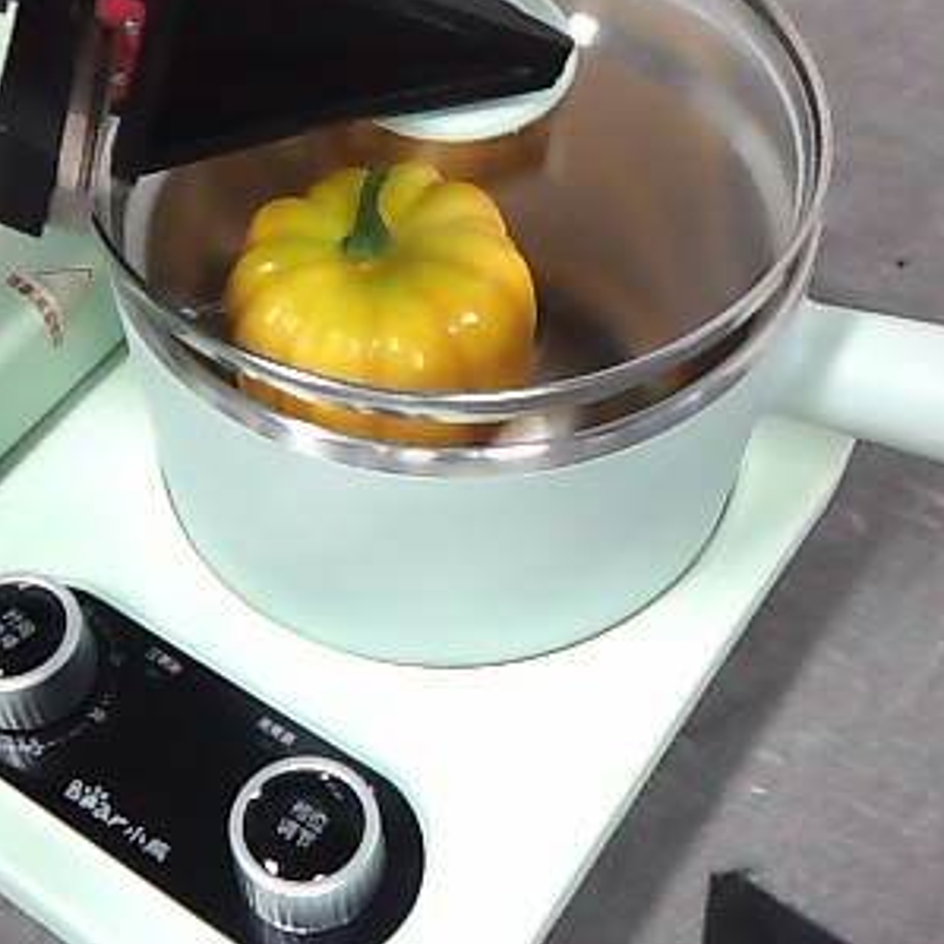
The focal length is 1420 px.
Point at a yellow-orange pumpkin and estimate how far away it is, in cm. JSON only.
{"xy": [383, 276], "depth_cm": 34.6}
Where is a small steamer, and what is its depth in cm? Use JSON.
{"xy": [459, 547], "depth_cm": 30.2}
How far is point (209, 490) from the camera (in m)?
0.328
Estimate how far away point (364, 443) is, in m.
0.277
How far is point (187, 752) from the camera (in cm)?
33.4
